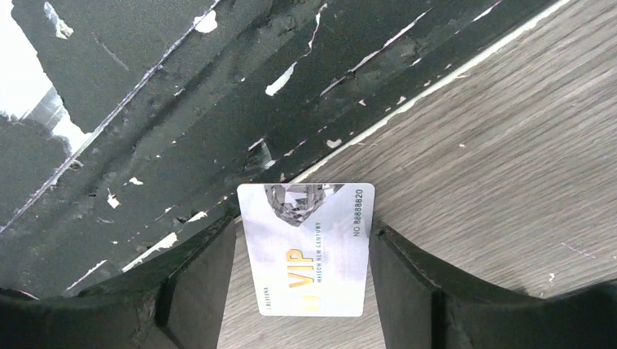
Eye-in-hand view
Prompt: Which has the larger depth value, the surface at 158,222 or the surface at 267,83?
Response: The surface at 158,222.

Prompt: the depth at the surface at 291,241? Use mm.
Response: 154 mm.

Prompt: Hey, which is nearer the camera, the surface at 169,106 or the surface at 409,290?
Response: The surface at 409,290.

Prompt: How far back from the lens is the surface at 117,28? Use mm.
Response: 104 mm.

